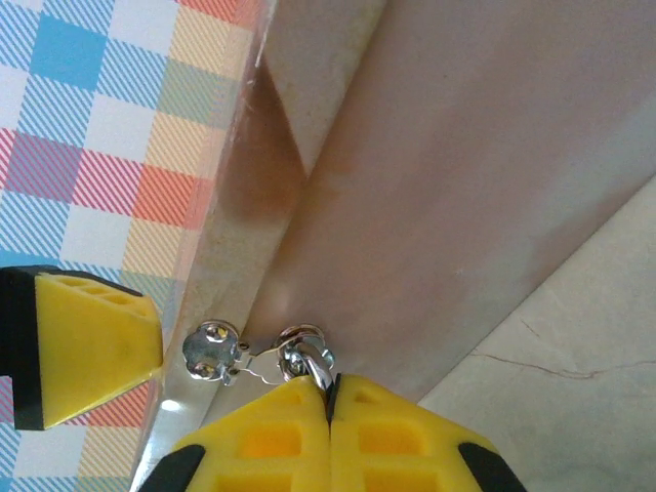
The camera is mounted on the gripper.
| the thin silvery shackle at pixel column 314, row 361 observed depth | 3.6 in |
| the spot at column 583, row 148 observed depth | 3.0 in |
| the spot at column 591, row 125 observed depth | 2.9 in |
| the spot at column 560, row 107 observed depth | 2.8 in |
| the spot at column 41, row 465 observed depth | 24.9 in |
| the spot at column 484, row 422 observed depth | 4.4 in |
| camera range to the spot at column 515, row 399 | 4.1 in |
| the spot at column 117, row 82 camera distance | 24.5 in |
